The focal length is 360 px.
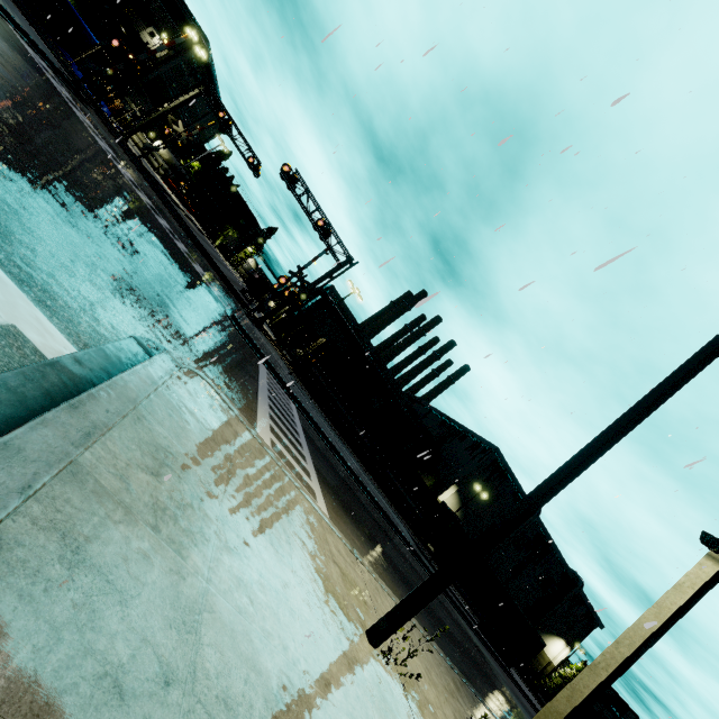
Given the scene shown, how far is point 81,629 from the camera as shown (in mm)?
1633

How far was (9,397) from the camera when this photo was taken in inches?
94.3

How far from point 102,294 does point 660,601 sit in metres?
10.2

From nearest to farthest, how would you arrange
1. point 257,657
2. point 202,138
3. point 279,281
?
1. point 257,657
2. point 279,281
3. point 202,138

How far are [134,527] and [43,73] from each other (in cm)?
2138

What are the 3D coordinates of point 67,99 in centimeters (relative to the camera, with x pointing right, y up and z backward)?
(-1348, 1203, -1662)

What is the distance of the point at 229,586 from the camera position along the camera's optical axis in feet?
9.32

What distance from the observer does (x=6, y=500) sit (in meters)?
1.68

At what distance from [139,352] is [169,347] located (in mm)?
1518

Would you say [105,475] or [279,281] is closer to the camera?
[105,475]

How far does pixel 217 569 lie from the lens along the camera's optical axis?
2.85m

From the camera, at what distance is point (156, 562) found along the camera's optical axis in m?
2.32

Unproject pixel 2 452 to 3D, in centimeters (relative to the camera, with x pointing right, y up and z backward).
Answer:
(-181, -47, -183)

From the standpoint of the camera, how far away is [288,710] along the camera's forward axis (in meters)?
2.51

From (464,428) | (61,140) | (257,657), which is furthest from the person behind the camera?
(464,428)

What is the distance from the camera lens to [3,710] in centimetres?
123

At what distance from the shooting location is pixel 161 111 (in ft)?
100

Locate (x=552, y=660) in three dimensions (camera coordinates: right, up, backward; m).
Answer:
(32.31, -50.39, -60.28)

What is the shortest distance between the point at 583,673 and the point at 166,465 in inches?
289

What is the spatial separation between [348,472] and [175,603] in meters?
17.9

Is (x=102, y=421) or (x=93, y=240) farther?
(x=93, y=240)

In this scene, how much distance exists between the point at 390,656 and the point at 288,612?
2531 millimetres

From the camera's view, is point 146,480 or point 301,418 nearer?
point 146,480
